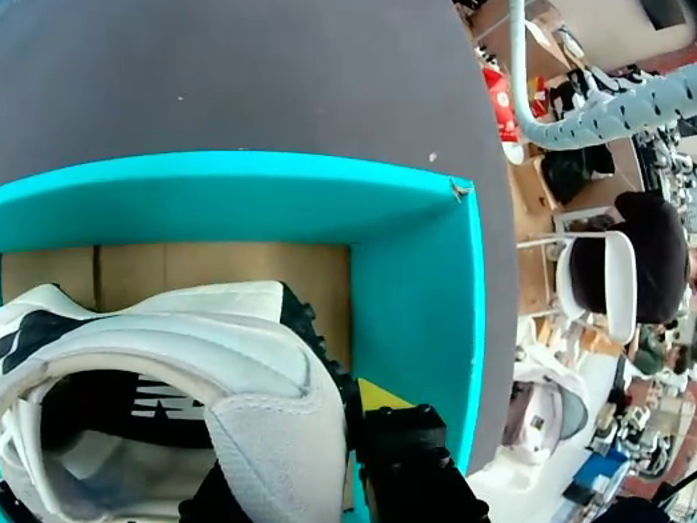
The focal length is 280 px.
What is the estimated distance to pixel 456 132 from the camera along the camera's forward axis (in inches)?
11.56

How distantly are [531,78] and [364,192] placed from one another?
1775 millimetres

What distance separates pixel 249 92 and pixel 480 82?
0.329 meters

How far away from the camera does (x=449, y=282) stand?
0.119 m

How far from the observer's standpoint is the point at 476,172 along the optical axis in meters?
0.300

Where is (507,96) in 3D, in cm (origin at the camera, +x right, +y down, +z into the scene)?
(80.8, -83.5, 108.1)

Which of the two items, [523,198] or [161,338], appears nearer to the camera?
[161,338]

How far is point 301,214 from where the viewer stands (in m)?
0.129

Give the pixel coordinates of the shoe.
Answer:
(177, 360)

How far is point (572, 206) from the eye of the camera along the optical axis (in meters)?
1.433

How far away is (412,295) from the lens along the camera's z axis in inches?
5.80

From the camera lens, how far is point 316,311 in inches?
8.71

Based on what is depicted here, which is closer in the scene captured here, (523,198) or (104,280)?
(104,280)

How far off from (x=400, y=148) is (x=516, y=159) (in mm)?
1610

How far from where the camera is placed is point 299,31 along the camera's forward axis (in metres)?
0.230

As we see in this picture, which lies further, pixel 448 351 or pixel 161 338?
pixel 448 351

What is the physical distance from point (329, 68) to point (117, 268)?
0.269 metres

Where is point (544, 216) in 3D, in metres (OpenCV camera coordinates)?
(1.331, -0.313, 1.564)
